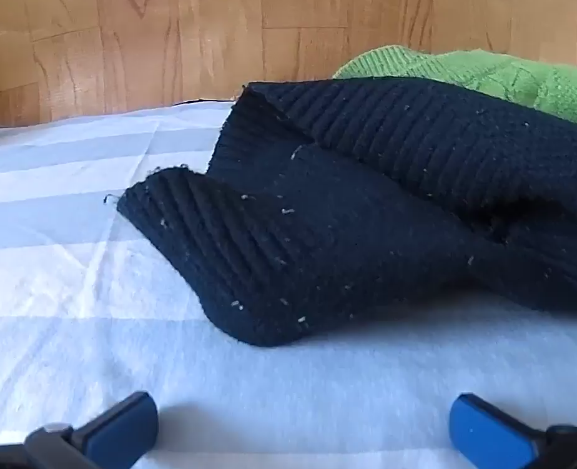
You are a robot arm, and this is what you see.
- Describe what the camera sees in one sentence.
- A dark ribbed knit garment lies on a light blue and white striped sheet, with a green knit item and a wood-patterned surface behind it and two blue gripper tips at the bottom edge.
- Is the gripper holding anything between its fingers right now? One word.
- No
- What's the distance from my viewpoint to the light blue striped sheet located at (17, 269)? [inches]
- 7.9 inches
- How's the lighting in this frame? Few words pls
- Fairly bright, natural-looking light
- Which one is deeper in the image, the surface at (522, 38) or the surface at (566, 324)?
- The surface at (522, 38)
